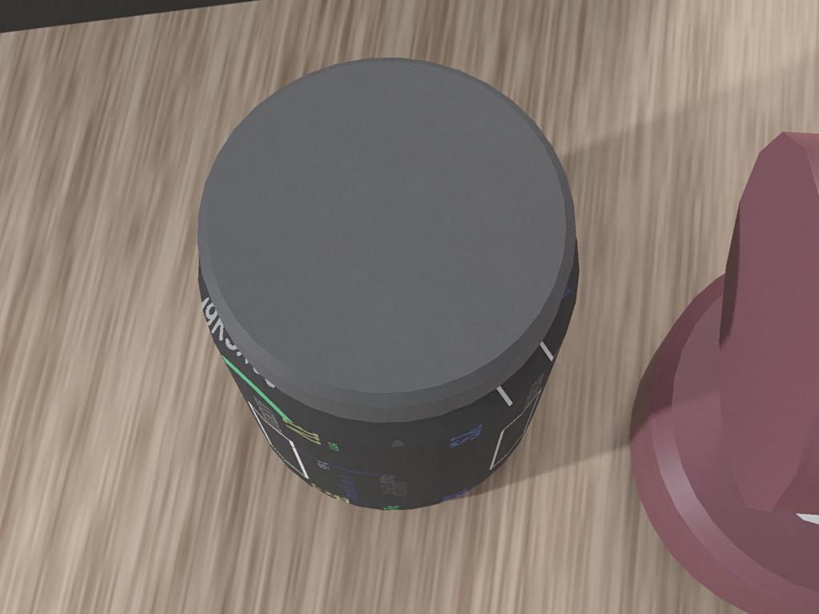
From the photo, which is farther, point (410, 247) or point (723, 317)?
point (723, 317)

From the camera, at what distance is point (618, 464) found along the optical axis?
0.294 meters

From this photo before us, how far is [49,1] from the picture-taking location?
32.4 centimetres

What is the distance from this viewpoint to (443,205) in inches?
8.32

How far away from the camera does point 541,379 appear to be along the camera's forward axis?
0.755ft

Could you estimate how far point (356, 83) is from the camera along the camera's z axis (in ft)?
0.719

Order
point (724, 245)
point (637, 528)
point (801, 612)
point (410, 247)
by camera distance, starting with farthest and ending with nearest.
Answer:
point (724, 245) → point (637, 528) → point (801, 612) → point (410, 247)

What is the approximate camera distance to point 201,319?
30.7cm

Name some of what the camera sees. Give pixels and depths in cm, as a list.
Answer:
- jar [389,277]: 20.7 cm

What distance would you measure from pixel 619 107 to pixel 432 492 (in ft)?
0.406

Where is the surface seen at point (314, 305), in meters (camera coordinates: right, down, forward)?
(-0.016, 0.000, 0.205)

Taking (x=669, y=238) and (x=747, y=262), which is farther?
(x=669, y=238)

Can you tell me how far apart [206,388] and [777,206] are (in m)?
0.155

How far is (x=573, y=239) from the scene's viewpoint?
0.691 feet

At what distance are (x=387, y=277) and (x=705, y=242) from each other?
0.135 meters

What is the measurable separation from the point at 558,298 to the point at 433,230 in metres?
0.025

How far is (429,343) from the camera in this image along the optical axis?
0.666 feet

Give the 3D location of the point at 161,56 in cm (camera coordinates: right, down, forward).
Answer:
(-6.9, -7.0, 33.2)
